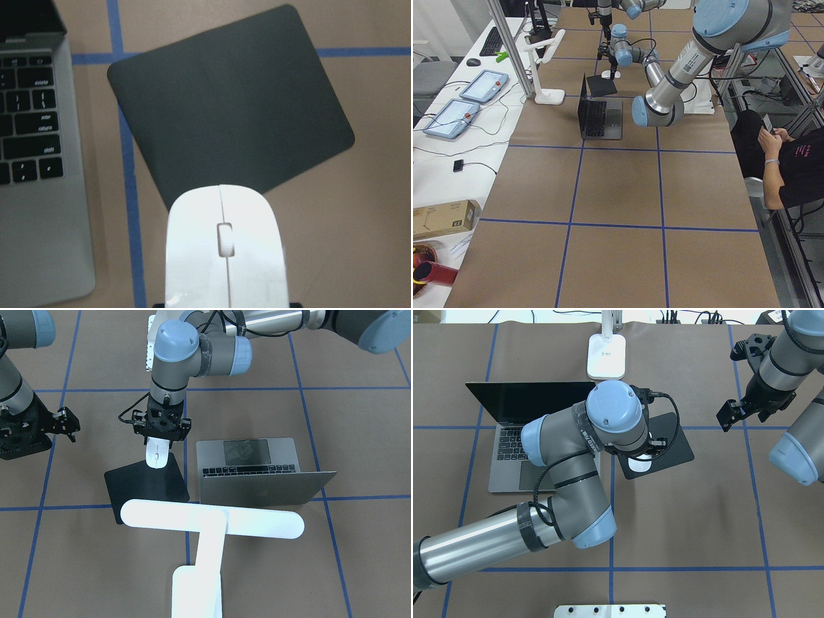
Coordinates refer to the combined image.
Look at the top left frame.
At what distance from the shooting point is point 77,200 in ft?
0.796

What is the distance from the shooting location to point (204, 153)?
0.272 meters

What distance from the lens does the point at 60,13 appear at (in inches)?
10.35

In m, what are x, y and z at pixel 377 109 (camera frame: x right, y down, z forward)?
(0.184, -0.049, 0.318)

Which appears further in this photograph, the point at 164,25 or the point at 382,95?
the point at 382,95

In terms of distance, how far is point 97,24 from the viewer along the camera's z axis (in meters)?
0.268

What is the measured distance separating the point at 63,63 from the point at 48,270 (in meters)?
0.168

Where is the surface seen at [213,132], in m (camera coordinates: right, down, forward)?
(0.007, -0.021, 0.277)

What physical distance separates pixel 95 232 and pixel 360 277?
250mm

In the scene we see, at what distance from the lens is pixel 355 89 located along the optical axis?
0.315 m

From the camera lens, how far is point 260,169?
0.281 meters

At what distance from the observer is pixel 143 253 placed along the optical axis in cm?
25.1

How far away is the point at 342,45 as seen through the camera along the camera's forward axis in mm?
319

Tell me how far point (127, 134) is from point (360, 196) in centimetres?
23.5

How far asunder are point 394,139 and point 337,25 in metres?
0.137

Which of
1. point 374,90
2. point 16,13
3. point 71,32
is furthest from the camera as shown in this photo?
point 374,90

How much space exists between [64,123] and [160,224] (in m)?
0.116

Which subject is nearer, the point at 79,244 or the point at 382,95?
the point at 79,244

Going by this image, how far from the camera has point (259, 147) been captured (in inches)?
11.17

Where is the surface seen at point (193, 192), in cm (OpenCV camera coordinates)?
(-0.5, 1.7, 13.2)

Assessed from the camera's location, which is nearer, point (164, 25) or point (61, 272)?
point (61, 272)

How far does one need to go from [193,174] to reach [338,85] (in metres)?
0.181

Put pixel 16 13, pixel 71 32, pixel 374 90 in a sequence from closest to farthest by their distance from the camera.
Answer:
pixel 16 13
pixel 71 32
pixel 374 90
